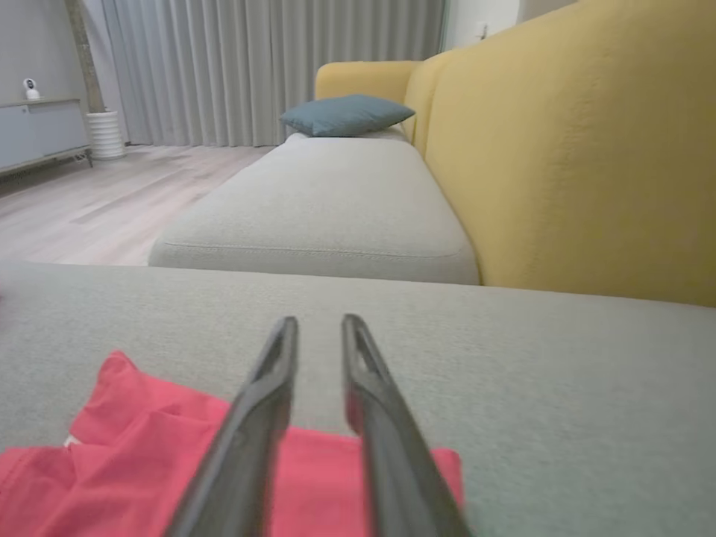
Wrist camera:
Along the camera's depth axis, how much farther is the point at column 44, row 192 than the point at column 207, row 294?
Around 173.0 centimetres.
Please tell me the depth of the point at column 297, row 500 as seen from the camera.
Around 14.3 centimetres.
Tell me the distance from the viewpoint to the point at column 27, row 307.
Around 31.0 centimetres.
